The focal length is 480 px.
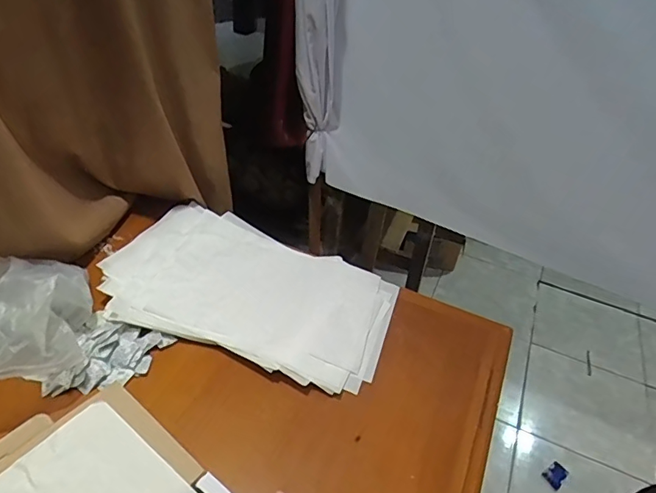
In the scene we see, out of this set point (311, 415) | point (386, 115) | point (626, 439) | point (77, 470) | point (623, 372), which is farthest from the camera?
point (623, 372)

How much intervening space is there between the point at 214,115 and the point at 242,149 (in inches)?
38.69

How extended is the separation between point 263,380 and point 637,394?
1465 mm

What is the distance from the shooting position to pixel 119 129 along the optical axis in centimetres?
79.7

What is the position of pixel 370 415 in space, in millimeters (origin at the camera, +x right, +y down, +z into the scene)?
(58, 229, 657)

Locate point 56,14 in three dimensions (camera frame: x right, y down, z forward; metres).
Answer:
(-0.378, -0.322, 0.672)

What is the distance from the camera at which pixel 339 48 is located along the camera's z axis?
99.4 cm

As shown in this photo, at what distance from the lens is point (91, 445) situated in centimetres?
47.7

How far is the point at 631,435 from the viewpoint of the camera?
1481 millimetres

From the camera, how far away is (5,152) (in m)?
0.597

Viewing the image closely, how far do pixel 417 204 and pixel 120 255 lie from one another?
2.118 ft

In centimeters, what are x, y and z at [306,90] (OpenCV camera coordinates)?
(-4.4, -32.9, 102.1)

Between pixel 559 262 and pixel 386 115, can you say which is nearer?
pixel 559 262

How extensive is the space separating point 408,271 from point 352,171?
75.0 centimetres

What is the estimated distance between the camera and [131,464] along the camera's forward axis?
18.52 inches

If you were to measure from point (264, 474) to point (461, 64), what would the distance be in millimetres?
703

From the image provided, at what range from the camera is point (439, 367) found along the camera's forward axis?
73.4 cm

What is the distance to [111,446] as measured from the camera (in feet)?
1.568

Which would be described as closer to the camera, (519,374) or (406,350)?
(406,350)

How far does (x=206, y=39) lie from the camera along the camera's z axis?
0.827 meters

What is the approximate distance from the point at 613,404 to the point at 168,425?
1.489 m

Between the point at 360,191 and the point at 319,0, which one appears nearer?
the point at 319,0

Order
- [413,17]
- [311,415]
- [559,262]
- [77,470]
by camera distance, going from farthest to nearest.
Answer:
[559,262]
[413,17]
[311,415]
[77,470]
